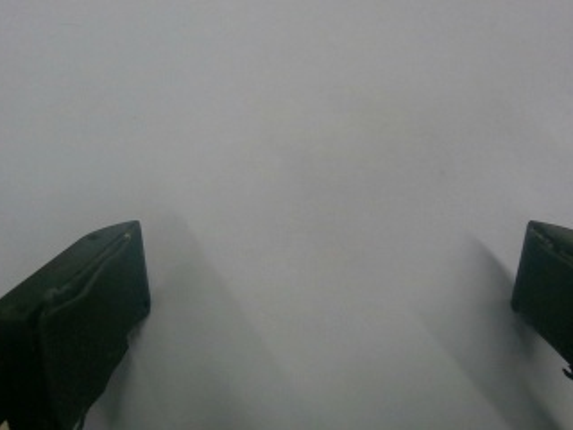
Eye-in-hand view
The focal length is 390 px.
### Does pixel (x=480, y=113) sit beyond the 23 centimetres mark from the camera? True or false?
false

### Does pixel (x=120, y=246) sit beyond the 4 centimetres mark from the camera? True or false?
true

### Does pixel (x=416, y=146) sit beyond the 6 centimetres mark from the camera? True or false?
true

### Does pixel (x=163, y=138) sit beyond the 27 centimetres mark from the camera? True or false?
false

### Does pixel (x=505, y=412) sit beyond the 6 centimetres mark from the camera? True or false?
true

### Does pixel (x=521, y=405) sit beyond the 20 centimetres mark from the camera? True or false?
false

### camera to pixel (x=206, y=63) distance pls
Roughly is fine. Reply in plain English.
It's 14 centimetres away.

